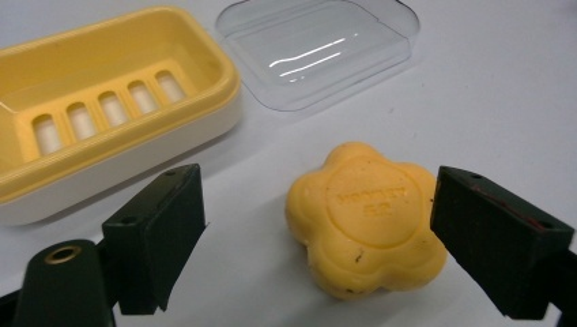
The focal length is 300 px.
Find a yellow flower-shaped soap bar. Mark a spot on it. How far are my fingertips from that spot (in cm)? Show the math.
Where the fingertips would meet: at (313, 183), depth: about 11.4 cm
Yellow flower-shaped soap bar: at (359, 202), depth: about 11.1 cm
Forward = object depth - fingertip depth = 11.1 - 11.4 = -0.3 cm
Right of the fingertips: about 1.7 cm
Down from the fingertips: about 0.7 cm
Straight-line distance = sqrt(forward^2 + right^2 + down^2) = sqrt((-0.3)^2 + 1.7^2 + 0.7^2) = 1.9 cm
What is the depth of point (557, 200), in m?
0.153
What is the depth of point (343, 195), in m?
0.113
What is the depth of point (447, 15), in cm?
25.0
